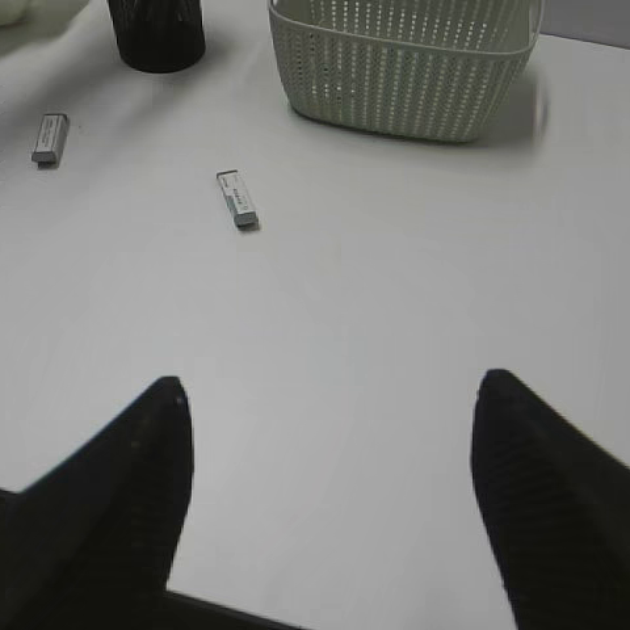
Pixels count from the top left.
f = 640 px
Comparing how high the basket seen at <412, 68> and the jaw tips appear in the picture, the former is higher.
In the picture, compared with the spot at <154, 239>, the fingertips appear lower.
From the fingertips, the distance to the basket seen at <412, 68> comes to 40 centimetres.
